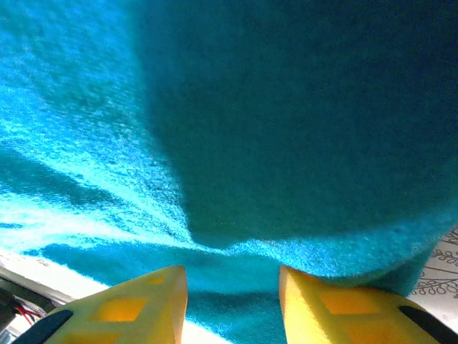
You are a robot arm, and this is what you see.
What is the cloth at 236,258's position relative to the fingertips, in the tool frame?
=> 0.1 cm to the right, 0.1 cm up, 0.8 cm forward
